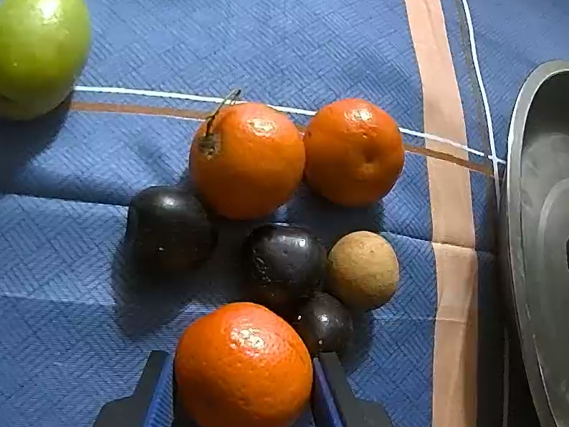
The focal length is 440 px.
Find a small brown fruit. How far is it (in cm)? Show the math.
Position in the image: (361, 270)
Endpoints: (336, 243), (390, 298)
Size in pixels = √((390 - 336)² + (298 - 243)²) = 77 px
Real size ≈ 2.5 cm
Distance from the camera = focal length × real size / size in pixels = 440 × 2.5 / 77 = 14.3 cm
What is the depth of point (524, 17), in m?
0.22
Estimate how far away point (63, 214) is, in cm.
13.3
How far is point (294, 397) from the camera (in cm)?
10.6
